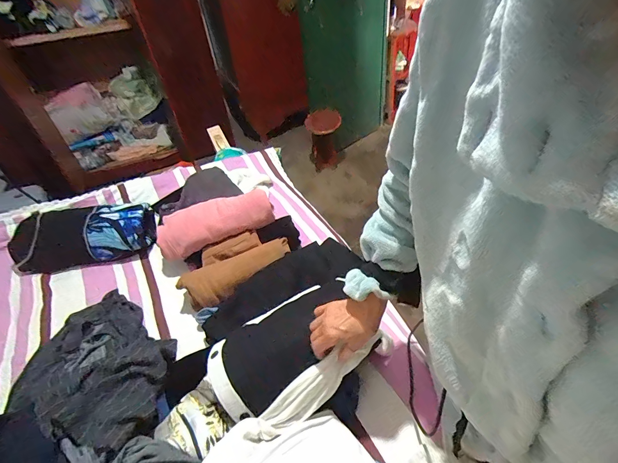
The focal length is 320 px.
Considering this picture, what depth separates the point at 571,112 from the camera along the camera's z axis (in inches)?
4.93

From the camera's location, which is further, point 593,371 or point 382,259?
point 382,259

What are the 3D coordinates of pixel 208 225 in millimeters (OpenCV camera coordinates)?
(-261, -17, 831)

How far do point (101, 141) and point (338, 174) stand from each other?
1678 mm

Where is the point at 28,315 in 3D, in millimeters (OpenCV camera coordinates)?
(-707, 212, 806)

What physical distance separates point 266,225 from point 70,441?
57.9 cm

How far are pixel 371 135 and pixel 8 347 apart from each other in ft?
8.502

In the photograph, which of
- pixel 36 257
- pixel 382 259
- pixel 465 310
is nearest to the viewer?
pixel 465 310

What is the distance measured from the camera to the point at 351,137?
267.6cm

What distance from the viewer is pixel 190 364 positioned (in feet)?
2.240

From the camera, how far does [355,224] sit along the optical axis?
1.963 meters

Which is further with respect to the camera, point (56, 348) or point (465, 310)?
point (56, 348)

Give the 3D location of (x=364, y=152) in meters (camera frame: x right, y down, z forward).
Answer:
(0.439, -0.632, 2.544)

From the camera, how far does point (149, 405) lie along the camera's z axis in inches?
23.41

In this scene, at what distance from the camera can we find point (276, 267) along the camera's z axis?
2.592 feet

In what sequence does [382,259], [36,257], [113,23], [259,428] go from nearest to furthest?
[382,259] < [259,428] < [36,257] < [113,23]

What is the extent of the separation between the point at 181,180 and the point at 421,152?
3.604 ft

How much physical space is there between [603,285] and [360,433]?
52.8 centimetres

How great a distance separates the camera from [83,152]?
6.955 ft

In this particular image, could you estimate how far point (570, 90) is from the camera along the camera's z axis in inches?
4.86

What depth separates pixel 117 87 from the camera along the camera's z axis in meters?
2.172

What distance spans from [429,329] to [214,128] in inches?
58.56

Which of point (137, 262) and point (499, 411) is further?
point (137, 262)
